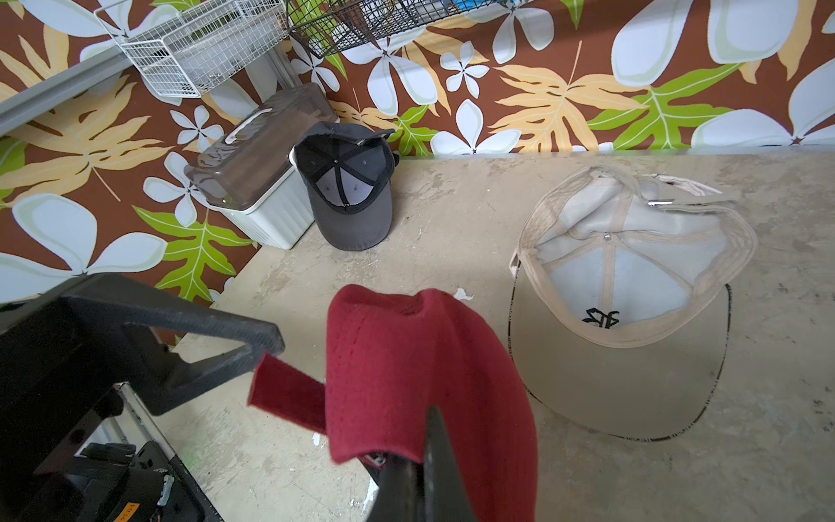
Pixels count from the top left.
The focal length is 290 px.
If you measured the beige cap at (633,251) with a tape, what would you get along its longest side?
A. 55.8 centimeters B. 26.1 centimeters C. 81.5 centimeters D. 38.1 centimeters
B
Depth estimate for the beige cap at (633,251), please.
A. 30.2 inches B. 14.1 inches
B
